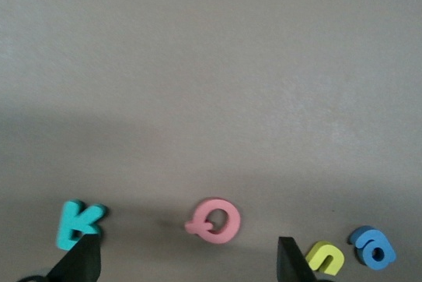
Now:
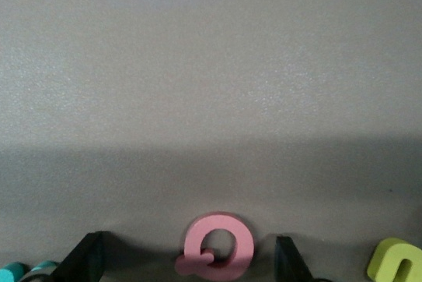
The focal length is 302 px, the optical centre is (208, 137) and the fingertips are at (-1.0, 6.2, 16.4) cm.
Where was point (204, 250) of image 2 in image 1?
[207, 220]
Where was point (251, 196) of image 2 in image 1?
[245, 193]
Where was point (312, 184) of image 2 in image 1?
[285, 194]
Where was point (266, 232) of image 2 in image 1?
[249, 218]
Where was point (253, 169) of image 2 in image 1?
[250, 177]
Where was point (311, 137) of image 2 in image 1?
[292, 165]
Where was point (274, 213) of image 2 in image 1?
[257, 207]
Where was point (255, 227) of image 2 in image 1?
[243, 213]
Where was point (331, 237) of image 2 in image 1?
[288, 231]
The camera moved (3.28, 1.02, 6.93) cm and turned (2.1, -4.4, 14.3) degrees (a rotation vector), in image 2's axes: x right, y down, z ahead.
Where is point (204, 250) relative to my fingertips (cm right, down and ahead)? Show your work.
Match in image 1: (207, 220)
Lens distortion: small
With the camera's turn undone = (207, 220) rotated by (-2.1, 4.4, -14.3) degrees = (252, 227)
Shift in x = 252 - 204 = 48 px
Pixels from centre = 252 - 208 = 44 px
Depth = (focal length × move right - pixels from centre × move ahead) / shift = (302 × 3.28 - 44 × 6.93) / 48 = (990.56 - 304.92) / 48 = 685.64 / 48 = 14.3 cm
Right of the camera = (x - centre x) × depth / focal length = (204 - 208) × 14.3 / 302 = -0.2 cm
Down from the camera = (y - centre y) × depth / focal length = (250 - 137) × 14.3 / 302 = 5.4 cm
Offset = (right, down, depth) - fingertips = (-0.2, 5.4, 14.3) - (-1.0, 6.2, 16.4) = (0.8, -0.8, -2.1) cm
Between the fingers? maybe
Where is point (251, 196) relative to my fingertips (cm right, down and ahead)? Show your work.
Match in image 1: (245, 193)
Lens distortion: small
With the camera's turn undone = (245, 193) rotated by (-2.1, 4.4, -14.3) degrees = (283, 191)
Shift in x = 283 - 251 = 32 px
Pixels from centre = 283 - 208 = 75 px
Depth = (focal length × move right - pixels from centre × move ahead) / shift = (302 × 3.28 - 75 × 6.93) / 32 = (990.56 - 519.75) / 32 = 470.81 / 32 = 14.7 cm
Right of the camera = (x - centre x) × depth / focal length = (251 - 208) × 14.7 / 302 = 2.1 cm
Down from the camera = (y - centre y) × depth / focal length = (196 - 137) × 14.7 / 302 = 2.9 cm
Offset = (right, down, depth) - fingertips = (2.1, 2.9, 14.7) - (-1.0, 6.2, 16.4) = (3.1, -3.3, -1.7) cm
Between the fingers? no
